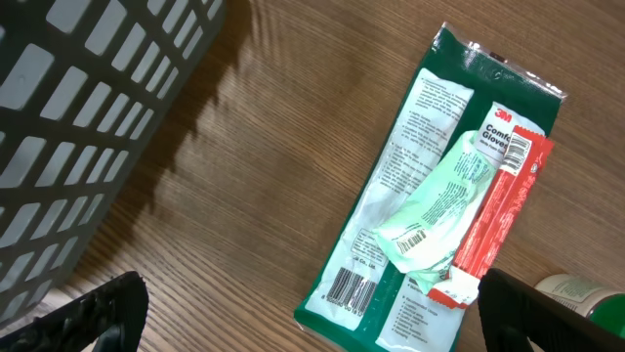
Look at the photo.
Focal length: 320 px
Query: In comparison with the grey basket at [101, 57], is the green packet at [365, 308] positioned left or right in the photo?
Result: Right
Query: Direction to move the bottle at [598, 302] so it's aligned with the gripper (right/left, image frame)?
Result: Left
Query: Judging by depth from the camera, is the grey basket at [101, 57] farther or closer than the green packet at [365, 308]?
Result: Closer
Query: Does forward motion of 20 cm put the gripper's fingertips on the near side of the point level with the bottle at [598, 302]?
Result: Nope
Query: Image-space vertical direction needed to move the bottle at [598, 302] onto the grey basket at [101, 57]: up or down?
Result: Up
